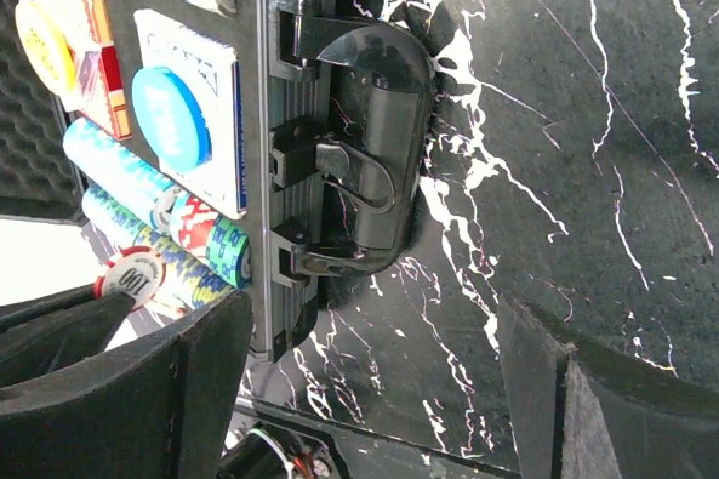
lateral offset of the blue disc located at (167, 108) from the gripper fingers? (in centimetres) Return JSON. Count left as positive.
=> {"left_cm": 9.5}
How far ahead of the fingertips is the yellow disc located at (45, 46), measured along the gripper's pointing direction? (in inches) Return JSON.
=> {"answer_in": 7.3}
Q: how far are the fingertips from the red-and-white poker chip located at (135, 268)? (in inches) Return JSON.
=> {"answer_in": 7.1}
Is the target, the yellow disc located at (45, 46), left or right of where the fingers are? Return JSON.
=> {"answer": "left"}
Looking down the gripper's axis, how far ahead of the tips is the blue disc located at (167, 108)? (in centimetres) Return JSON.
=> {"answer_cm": 11.7}
